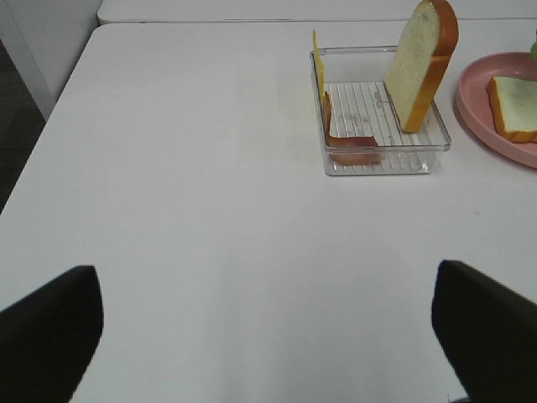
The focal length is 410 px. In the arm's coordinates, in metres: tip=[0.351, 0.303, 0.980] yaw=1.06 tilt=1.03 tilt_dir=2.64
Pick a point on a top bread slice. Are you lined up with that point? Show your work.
Top bread slice: at (430, 37)
Going straight down, the gripper lands: below the picture
Gap right in the picture ≈ 0.176 m
Gap up in the picture ≈ 0.350 m
Picture right, in the arm's axes = (cos(yaw), sin(yaw)) = (cos(1.06), sin(1.06)) = (0.489, 0.872)
Picture up, in the arm's axes = (-sin(yaw), cos(yaw)) = (-0.872, 0.489)
Move = gap right × picture right + gap up × picture up = 0.176 × (0.489, 0.872) + 0.350 × (-0.872, 0.489) = (-0.219, 0.325) m
New position = tip + move = (0.351, 0.303) + (-0.219, 0.325) = (0.132, 0.628) m
Distance to move = √((-0.219)² + 0.325²) = 0.392 m
Lined up (within 0.02 m)? 0.392 ≥ 0.02, so no
